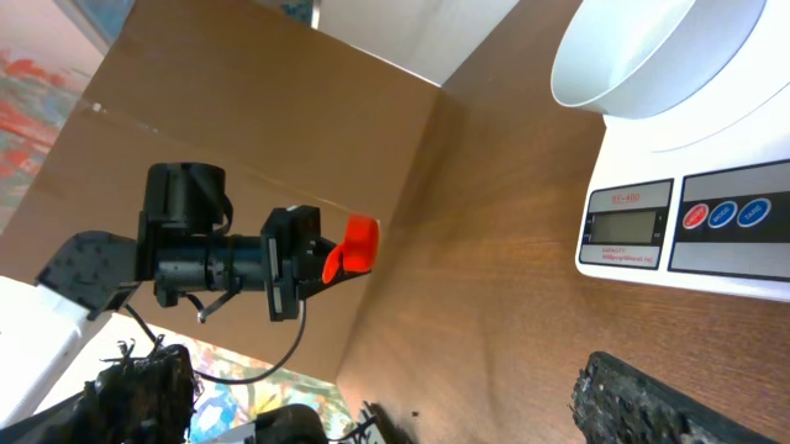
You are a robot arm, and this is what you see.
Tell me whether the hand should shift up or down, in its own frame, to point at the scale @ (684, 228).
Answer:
Move down.
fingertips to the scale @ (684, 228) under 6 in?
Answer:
No.
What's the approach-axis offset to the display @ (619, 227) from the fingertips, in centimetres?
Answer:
17.0 cm along the approach axis.
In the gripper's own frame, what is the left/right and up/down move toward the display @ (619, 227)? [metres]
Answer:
Shift 0.151 m right and 0.043 m down.
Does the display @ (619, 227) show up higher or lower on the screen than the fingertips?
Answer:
In the picture, the display @ (619, 227) appears higher than the fingertips.
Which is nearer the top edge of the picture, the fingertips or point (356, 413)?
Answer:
The fingertips are nearer the top of the picture than point (356, 413).
